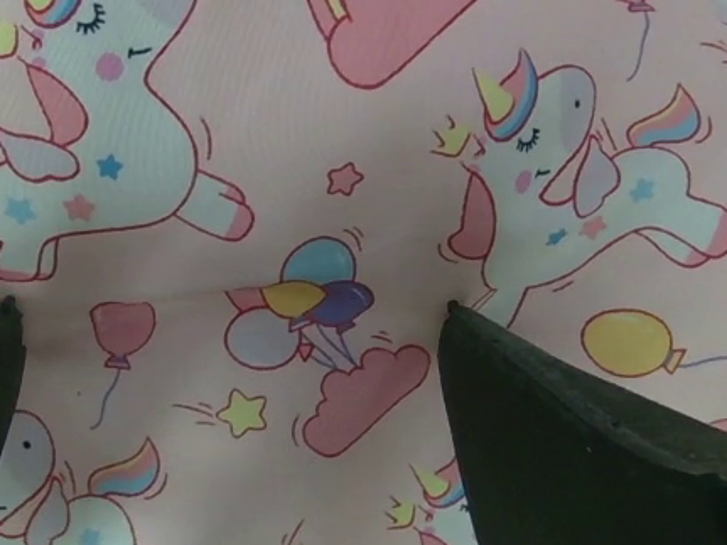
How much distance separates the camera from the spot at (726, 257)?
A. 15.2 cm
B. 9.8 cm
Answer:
A.
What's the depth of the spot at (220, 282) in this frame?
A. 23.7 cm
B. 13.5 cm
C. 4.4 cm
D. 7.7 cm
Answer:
B.
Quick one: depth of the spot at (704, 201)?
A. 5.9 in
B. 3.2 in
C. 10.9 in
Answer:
A.
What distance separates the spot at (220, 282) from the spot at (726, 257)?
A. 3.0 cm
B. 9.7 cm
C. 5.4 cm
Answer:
B.
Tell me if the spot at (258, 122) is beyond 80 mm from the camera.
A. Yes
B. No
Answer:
A.
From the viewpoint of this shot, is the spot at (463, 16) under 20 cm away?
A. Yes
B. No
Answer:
A.
